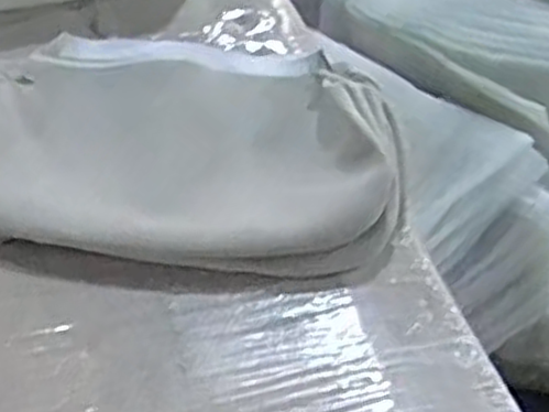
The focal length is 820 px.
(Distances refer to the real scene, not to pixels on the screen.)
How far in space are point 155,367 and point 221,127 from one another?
0.961ft

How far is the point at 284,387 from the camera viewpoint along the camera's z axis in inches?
27.20

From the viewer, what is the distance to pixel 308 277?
0.767 metres

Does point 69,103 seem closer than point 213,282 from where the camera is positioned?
No

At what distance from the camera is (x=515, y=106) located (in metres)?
1.284

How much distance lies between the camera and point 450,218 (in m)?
1.230

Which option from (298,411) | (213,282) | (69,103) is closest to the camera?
(298,411)

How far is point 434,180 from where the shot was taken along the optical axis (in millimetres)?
1220

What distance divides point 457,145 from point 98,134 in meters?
0.601

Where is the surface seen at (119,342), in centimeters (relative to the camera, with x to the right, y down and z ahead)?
(-13.7, 11.9, 71.3)

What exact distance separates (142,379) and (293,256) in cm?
18.2

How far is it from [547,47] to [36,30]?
74.1 cm

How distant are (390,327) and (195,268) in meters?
0.180

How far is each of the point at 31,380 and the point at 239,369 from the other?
177 mm

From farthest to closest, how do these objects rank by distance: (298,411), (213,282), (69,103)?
(69,103), (213,282), (298,411)

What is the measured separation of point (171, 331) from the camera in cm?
72.0

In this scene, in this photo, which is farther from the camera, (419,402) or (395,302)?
(395,302)

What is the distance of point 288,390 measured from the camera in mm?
689

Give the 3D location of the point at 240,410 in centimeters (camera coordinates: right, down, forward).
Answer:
(-2.9, 16.4, 67.3)

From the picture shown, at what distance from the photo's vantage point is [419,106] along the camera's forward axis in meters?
1.313

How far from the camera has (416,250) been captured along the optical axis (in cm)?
82.1

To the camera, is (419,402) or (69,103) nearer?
(419,402)

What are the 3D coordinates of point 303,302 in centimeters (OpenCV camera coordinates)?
(2.4, 8.5, 74.7)
